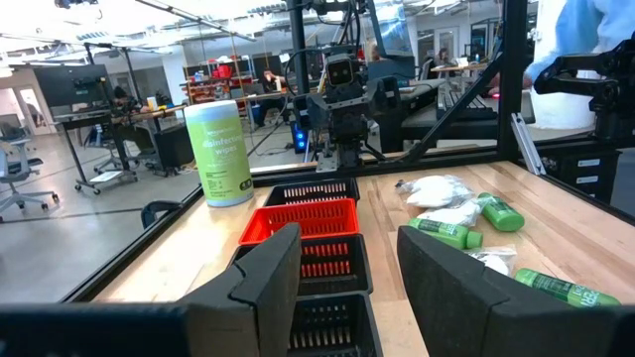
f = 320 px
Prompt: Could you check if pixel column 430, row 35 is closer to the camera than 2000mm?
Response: No

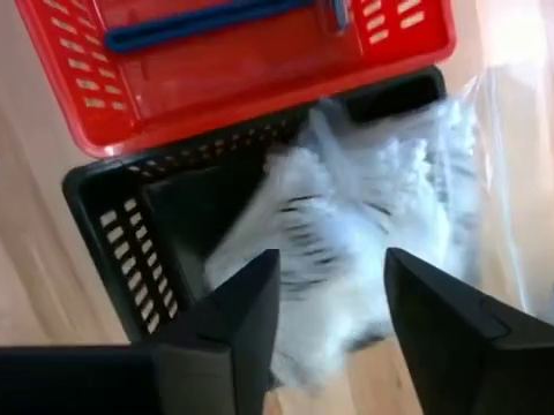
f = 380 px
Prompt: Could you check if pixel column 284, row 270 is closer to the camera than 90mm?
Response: No

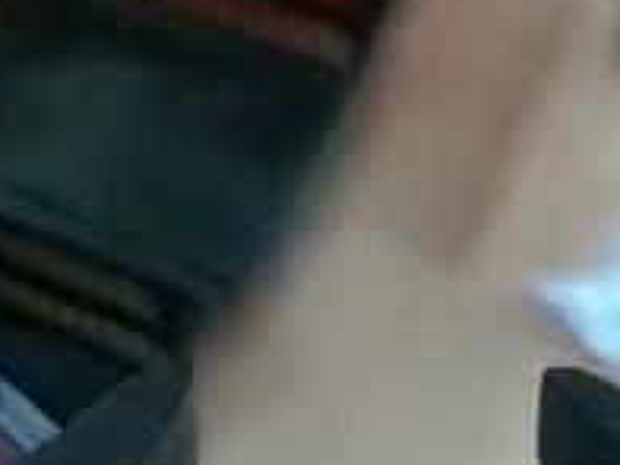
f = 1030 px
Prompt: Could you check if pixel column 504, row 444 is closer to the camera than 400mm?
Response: Yes

